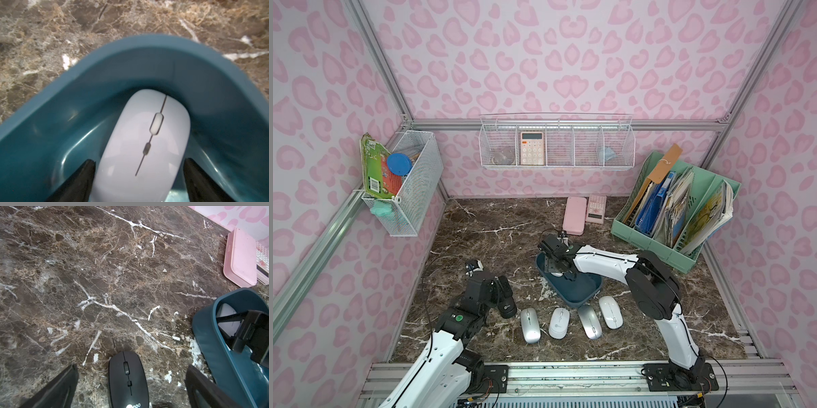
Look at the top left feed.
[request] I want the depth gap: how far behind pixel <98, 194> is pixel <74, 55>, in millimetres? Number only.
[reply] 49
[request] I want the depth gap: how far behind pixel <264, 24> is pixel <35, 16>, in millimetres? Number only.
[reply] 23
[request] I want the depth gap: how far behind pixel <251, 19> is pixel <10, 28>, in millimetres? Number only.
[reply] 24
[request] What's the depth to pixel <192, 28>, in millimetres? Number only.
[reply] 111
